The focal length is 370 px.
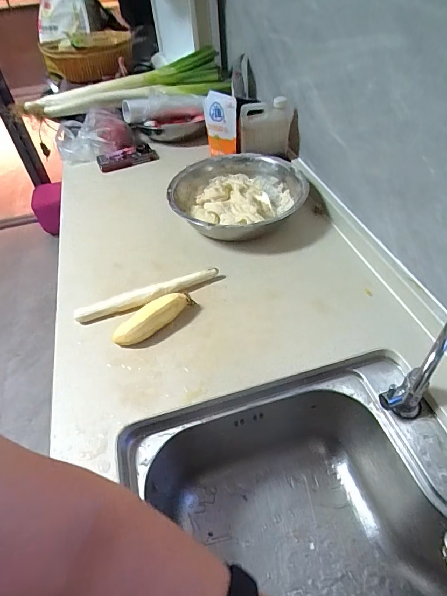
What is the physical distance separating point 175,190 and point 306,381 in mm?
480

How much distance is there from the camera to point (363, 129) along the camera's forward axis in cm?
65.9

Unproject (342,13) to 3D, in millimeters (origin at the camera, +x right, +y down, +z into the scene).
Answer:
(243, -578, 745)

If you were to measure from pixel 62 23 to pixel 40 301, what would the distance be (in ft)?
3.866

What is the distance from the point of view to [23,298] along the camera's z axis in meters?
1.815

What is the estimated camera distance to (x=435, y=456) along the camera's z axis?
19.15 inches

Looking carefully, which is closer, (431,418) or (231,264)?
(431,418)

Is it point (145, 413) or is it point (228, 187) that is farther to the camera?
point (228, 187)

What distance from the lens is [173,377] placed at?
0.565 meters

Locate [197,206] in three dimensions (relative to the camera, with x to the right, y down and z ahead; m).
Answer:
(-0.058, -0.208, 0.831)

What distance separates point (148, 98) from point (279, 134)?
0.426 metres

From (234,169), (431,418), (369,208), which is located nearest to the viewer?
(431,418)

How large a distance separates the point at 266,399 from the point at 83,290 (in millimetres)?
403

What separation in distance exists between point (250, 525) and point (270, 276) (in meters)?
0.438

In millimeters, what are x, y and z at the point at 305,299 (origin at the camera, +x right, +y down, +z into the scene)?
(147, 3, 656)

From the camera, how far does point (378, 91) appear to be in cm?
58.6

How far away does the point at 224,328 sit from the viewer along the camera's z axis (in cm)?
63.0

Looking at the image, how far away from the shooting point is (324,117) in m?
0.781

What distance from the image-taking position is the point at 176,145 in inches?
42.97

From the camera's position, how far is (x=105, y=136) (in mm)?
1053

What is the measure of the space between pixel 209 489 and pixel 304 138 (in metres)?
0.790

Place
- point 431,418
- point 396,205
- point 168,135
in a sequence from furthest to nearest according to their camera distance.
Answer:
point 168,135 → point 396,205 → point 431,418

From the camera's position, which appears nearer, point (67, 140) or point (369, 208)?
point (369, 208)
